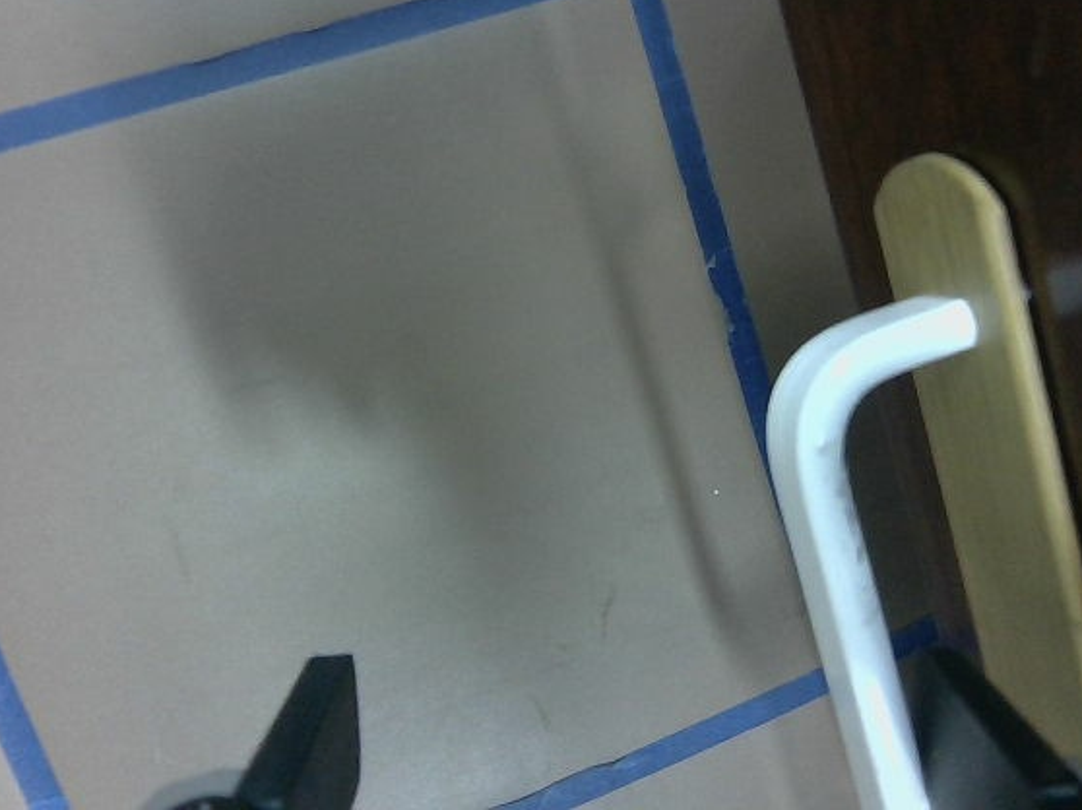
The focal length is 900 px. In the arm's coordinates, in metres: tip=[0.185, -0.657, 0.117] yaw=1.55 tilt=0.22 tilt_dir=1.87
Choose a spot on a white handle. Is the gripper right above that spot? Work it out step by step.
White handle: pixel (840, 518)
Where the gripper would land: (519, 518)
Offset right in the picture ≈ 0.038 m
Offset up in the picture ≈ 0.027 m
Picture right, in the arm's axes = (cos(yaw), sin(yaw)) = (cos(1.55), sin(1.55)) = (0.021, 1.000)
Picture up, in the arm's axes = (-sin(yaw), cos(yaw)) = (-1.000, 0.021)
Move = offset right · picture right + offset up · picture up = 0.038 · (0.021, 1.000) + 0.027 · (-1.000, 0.021) = (-0.026, 0.039) m
Goal = tip + move = (0.185, -0.657) + (-0.026, 0.039) = (0.159, -0.618) m
Distance to move = √((-0.026)² + 0.039²) = 0.047 m
Lined up (within 0.02 m)? 0.047 ≥ 0.02, so no
